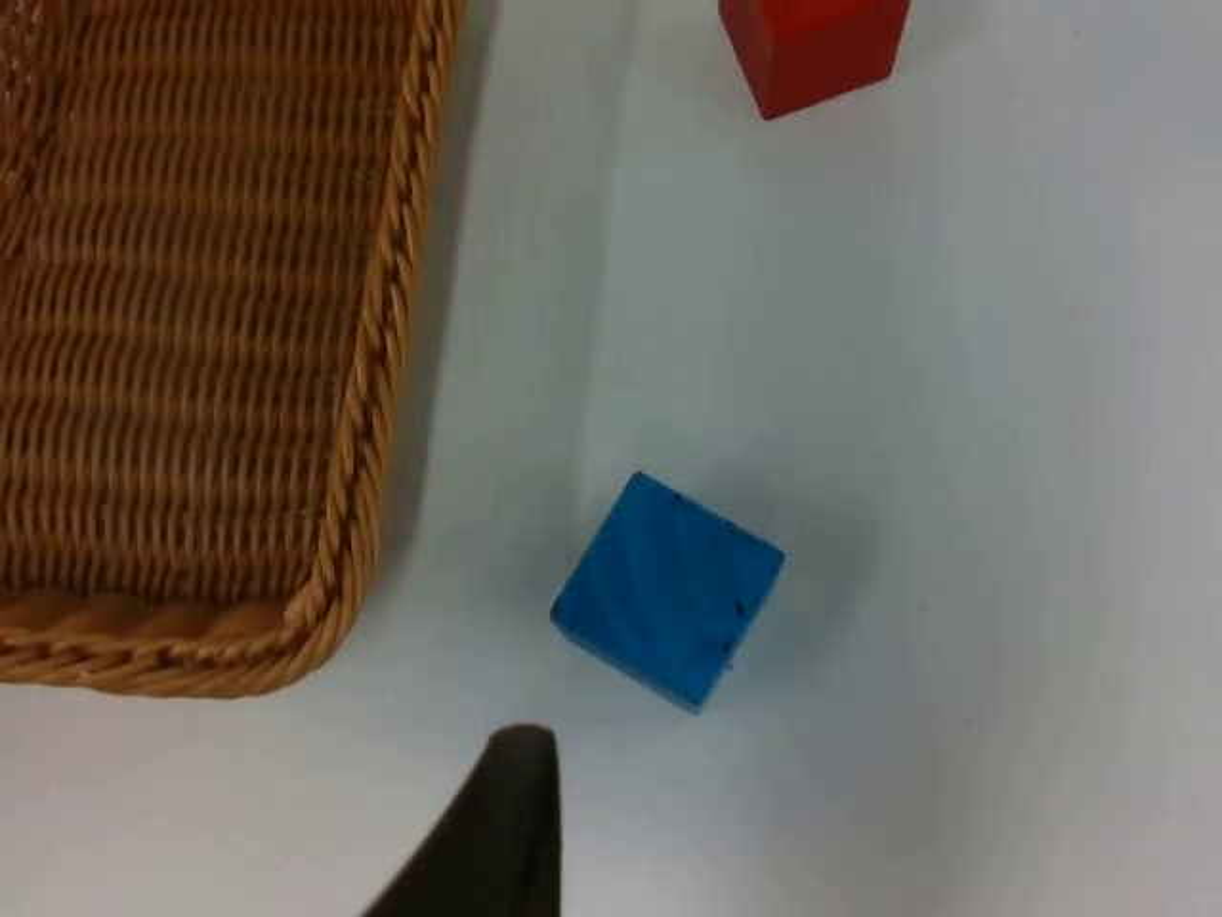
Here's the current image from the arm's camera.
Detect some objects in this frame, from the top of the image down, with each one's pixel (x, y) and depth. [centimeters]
red cube: [793, 54], 37.9 cm
brown wicker basket: [212, 213], 40.3 cm
blue cube: [667, 591], 32.5 cm

